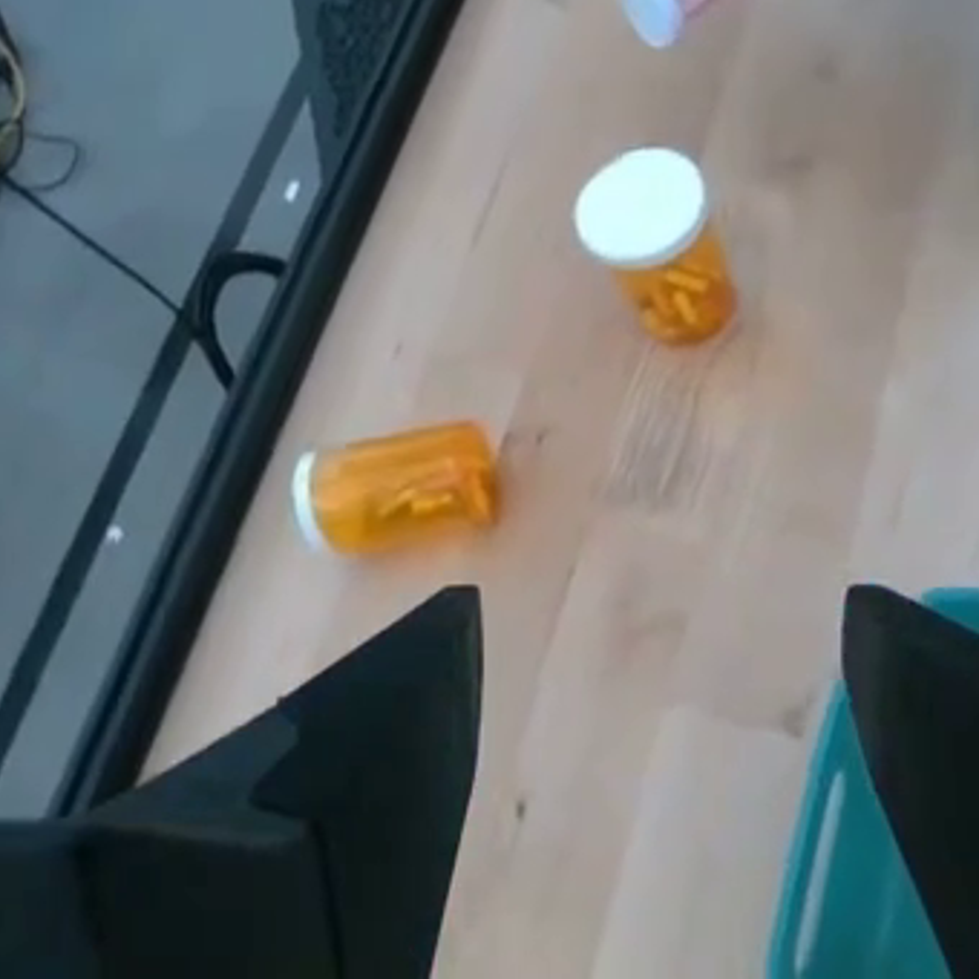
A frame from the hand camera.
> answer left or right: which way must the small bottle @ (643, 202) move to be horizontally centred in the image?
left
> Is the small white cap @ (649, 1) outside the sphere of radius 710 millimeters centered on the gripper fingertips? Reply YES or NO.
NO
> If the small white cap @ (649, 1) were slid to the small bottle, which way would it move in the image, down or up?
down
